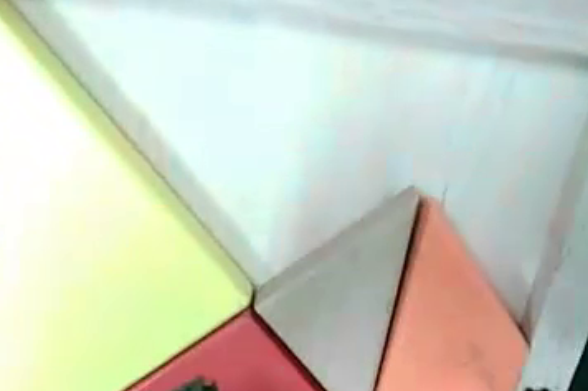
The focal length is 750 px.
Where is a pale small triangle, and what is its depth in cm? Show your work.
Location: (342, 314)
Opposite edges: (269, 280), (392, 310)
Size in the image = sqrt((392 - 269)^2 + (310 - 280)^2) = 127 px
True size ≈ 2.4 cm
Distance = focal length * true size / size in the image = 750 * 2.4 / 127 = 14.2 cm
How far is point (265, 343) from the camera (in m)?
0.144
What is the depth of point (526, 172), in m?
0.130
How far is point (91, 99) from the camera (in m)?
0.128
